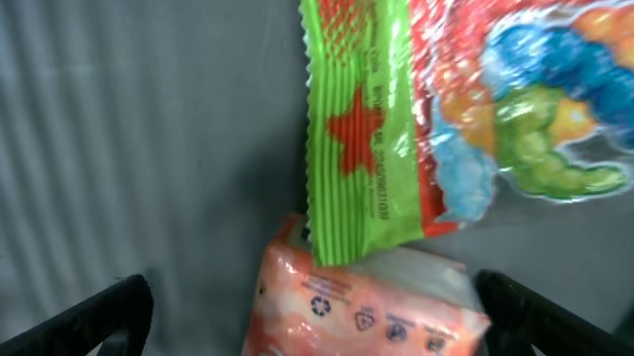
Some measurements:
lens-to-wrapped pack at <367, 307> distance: 0.072 meters
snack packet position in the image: <358, 129>
